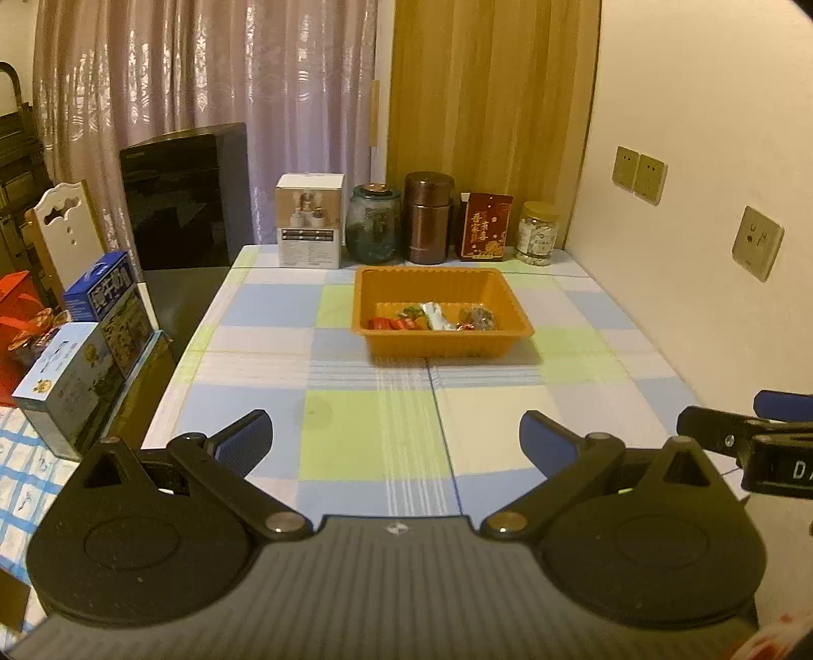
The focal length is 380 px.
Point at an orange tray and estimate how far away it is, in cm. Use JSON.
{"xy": [508, 297], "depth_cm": 63.1}
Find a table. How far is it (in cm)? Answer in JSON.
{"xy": [355, 447], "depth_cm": 43.8}
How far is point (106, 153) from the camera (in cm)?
132.7
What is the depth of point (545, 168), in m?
0.849
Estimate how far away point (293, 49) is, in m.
1.262
